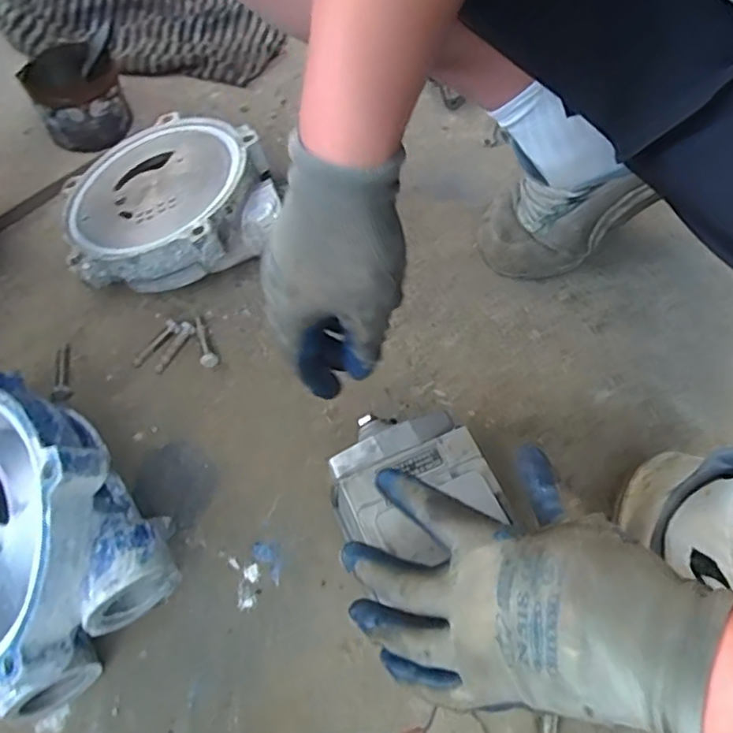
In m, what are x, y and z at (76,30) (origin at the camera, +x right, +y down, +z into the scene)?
(-0.382, -0.444, 0.788)

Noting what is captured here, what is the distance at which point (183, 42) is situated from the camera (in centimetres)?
79.8

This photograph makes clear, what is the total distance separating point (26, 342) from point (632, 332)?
62.3cm

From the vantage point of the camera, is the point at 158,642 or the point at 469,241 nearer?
the point at 158,642

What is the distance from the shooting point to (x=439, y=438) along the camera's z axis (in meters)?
0.426

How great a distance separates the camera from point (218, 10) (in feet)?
2.709

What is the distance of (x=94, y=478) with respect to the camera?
38.6cm

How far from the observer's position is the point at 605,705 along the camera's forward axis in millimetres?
274

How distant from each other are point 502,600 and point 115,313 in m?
0.489

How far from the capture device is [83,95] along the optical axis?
0.664 m

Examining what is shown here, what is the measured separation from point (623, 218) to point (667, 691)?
48.9 centimetres

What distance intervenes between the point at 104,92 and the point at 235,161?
8.95 inches

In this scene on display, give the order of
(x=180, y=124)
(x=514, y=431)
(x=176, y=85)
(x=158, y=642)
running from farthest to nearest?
(x=176, y=85) > (x=180, y=124) > (x=514, y=431) > (x=158, y=642)

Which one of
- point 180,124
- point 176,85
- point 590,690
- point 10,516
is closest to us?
point 590,690

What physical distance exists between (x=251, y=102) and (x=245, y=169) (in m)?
0.253

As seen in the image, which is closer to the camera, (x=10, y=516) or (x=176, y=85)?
(x=10, y=516)

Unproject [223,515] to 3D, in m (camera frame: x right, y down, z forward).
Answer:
(-0.125, 0.130, 0.522)

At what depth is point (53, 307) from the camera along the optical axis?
24.38 inches

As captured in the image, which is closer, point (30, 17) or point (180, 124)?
point (180, 124)

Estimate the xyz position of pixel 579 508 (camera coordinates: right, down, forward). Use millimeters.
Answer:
(118, 79, 331)

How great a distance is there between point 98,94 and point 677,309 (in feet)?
2.247

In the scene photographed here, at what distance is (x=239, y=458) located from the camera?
54.8 centimetres

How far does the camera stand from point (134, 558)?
38.2cm
